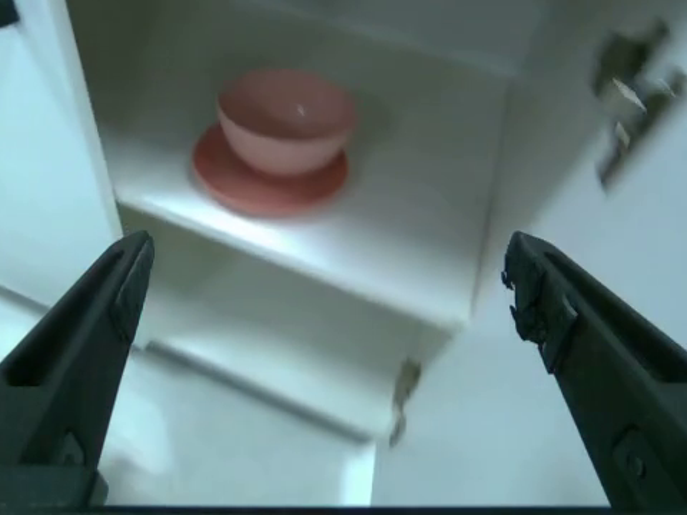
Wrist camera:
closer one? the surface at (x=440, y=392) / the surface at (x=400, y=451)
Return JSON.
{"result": "surface at (x=440, y=392)"}
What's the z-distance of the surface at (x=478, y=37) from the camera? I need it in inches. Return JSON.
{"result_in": 28.7}
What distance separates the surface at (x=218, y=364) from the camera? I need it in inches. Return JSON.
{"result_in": 25.6}
